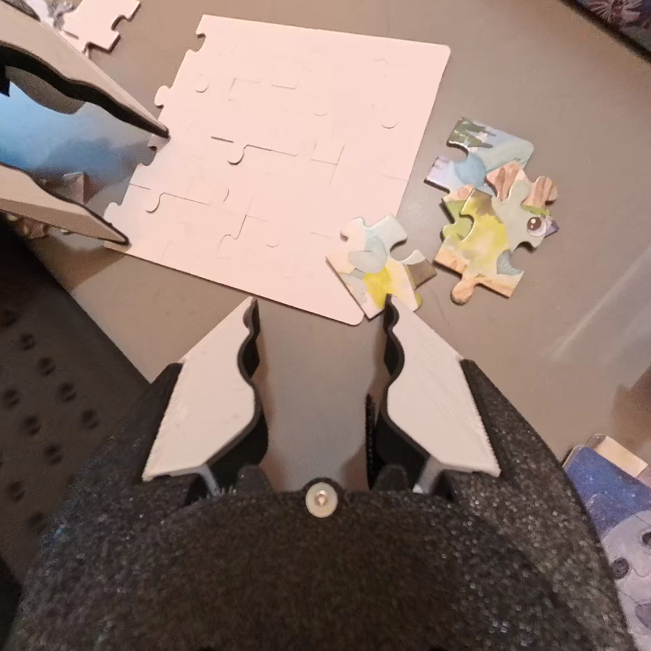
**Between the surface at 0,368 and the surface at 138,201, what's the distance?**
It comes to 12.8 centimeters.

**Which lies at the greater depth: the surface at 565,137 or the surface at 200,487?**
The surface at 565,137 is further away.

**Give an estimate of the distance between the surface at 646,7 and the surface at 18,79.**
The distance is about 35.3 centimeters.

**How far does the surface at 138,201 lie from the point of view of this shot?**
Looks like 18.9 centimeters.

**Tell me how far into the scene the surface at 253,183 sits, measured from the camera.**
Around 17.9 centimeters.

**Distance between the surface at 200,487 and the surface at 565,137 please**
They're about 23.9 centimeters apart.

